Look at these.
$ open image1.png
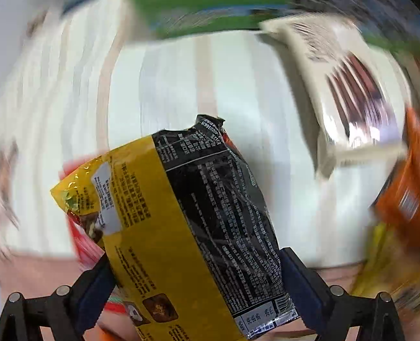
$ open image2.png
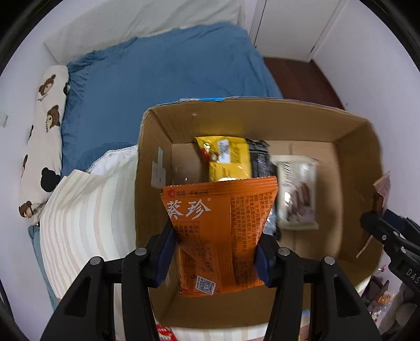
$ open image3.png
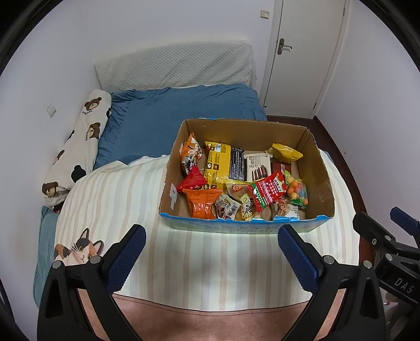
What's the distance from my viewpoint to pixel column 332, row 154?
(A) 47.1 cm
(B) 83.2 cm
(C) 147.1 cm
(C) 147.1 cm
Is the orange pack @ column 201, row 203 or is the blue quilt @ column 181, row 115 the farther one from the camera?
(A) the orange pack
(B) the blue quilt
(B) the blue quilt
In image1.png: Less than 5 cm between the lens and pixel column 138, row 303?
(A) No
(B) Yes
(A) No
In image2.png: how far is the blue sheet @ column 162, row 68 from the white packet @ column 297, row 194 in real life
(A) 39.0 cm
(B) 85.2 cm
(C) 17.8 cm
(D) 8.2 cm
(B) 85.2 cm
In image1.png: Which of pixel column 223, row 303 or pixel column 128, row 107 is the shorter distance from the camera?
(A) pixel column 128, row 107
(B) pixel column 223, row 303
(B) pixel column 223, row 303
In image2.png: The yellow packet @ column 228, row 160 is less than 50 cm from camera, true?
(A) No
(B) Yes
(B) Yes
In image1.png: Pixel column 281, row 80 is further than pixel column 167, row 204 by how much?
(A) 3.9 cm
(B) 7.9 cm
(B) 7.9 cm
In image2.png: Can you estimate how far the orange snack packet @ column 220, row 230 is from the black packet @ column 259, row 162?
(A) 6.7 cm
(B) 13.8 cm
(B) 13.8 cm
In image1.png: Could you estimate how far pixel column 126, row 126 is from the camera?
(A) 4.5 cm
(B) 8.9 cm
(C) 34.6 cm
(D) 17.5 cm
(D) 17.5 cm
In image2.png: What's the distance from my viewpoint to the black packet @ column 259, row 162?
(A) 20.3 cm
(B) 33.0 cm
(A) 20.3 cm
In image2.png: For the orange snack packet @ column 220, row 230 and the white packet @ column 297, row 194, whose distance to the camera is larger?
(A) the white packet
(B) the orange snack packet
(A) the white packet
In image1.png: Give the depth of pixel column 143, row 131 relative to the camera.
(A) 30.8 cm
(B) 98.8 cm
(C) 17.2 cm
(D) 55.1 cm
(C) 17.2 cm
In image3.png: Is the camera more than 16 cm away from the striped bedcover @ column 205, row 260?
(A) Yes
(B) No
(A) Yes
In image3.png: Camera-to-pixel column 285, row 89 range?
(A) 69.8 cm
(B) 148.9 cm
(B) 148.9 cm
